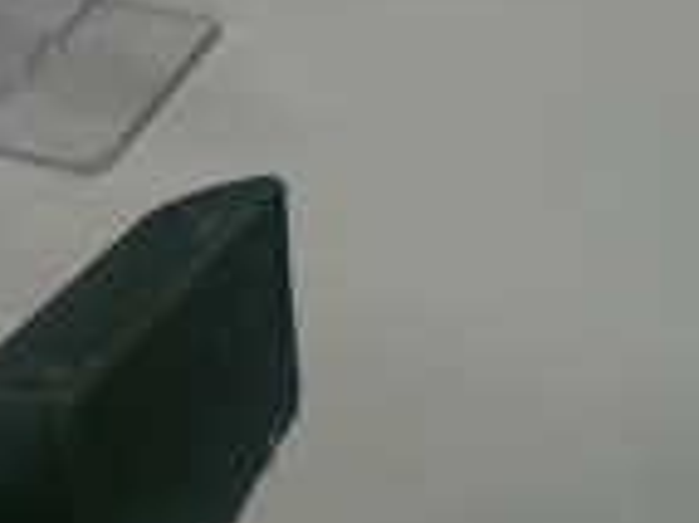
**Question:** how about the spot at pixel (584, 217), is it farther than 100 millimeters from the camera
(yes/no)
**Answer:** Yes

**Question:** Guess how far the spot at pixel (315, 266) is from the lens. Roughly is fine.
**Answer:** 24 centimeters

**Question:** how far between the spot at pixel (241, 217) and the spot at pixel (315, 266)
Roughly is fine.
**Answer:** 15 centimeters

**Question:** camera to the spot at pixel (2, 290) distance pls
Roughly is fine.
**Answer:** 26 centimeters

